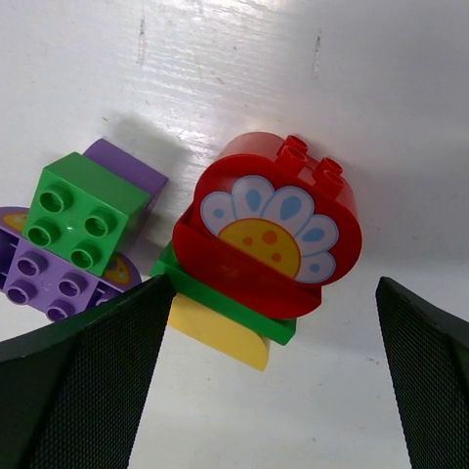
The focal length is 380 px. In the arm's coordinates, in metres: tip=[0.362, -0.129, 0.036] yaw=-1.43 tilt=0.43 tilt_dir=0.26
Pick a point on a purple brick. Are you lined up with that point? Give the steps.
Purple brick: at (35, 276)
Spot straight below the gripper: (272, 282)
Offset right in the image ≈ -0.088 m
Offset up in the image ≈ 0.005 m
Image right, in the arm's axes = (cos(yaw), sin(yaw)) = (cos(-1.43), sin(-1.43)) = (0.140, -0.990)
Image up, in the arm's axes = (-sin(yaw), cos(yaw)) = (0.990, 0.140)
Move = offset right × image right + offset up × image up = -0.088 × (0.140, -0.990) + 0.005 × (0.990, 0.140) = (-0.007, 0.088) m
New position = tip + move = (0.362, -0.129) + (-0.007, 0.088) = (0.355, -0.041) m
Length of the move = √((-0.007)² + 0.088²) = 0.088 m
Lined up (within 0.02 m)? 0.088 ≥ 0.02, so no
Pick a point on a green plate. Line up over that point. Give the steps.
Green plate: at (233, 305)
Spot straight below the gripper: (272, 282)
Offset right in the image ≈ -0.016 m
Offset up in the image ≈ -0.011 m
Image right, in the arm's axes = (cos(yaw), sin(yaw)) = (cos(-1.43), sin(-1.43)) = (0.140, -0.990)
Image up, in the arm's axes = (-sin(yaw), cos(yaw)) = (0.990, 0.140)
Move = offset right × image right + offset up × image up = -0.016 × (0.140, -0.990) + (-0.011) × (0.990, 0.140) = (-0.013, 0.014) m
New position = tip + move = (0.362, -0.129) + (-0.013, 0.014) = (0.349, -0.115) m
Length of the move = √((-0.013)² + 0.014²) = 0.019 m
Already lined up (within 0.02 m)? 0.019 < 0.02, so yes
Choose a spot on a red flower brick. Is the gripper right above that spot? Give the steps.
Red flower brick: at (267, 230)
Spot straight below the gripper: (272, 282)
Offset right in the image ≈ -0.002 m
Offset up in the image ≈ 0.024 m
Image right, in the arm's axes = (cos(yaw), sin(yaw)) = (cos(-1.43), sin(-1.43)) = (0.140, -0.990)
Image up, in the arm's axes = (-sin(yaw), cos(yaw)) = (0.990, 0.140)
Move = offset right × image right + offset up × image up = -0.002 × (0.140, -0.990) + 0.024 × (0.990, 0.140) = (0.023, 0.005) m
New position = tip + move = (0.362, -0.129) + (0.023, 0.005) = (0.385, -0.124) m
Length of the move = √(0.023² + 0.005²) = 0.024 m
Lined up (within 0.02 m)? 0.024 ≥ 0.02, so no
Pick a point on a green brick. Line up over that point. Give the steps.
Green brick: at (82, 210)
Spot straight below the gripper: (272, 282)
Offset right in the image ≈ -0.064 m
Offset up in the image ≈ 0.032 m
Image right, in the arm's axes = (cos(yaw), sin(yaw)) = (cos(-1.43), sin(-1.43)) = (0.140, -0.990)
Image up, in the arm's axes = (-sin(yaw), cos(yaw)) = (0.990, 0.140)
Move = offset right × image right + offset up × image up = -0.064 × (0.140, -0.990) + 0.032 × (0.990, 0.140) = (0.023, 0.068) m
New position = tip + move = (0.362, -0.129) + (0.023, 0.068) = (0.385, -0.061) m
Length of the move = √(0.023² + 0.068²) = 0.072 m
Already lined up (within 0.02 m)? 0.072 ≥ 0.02, so no
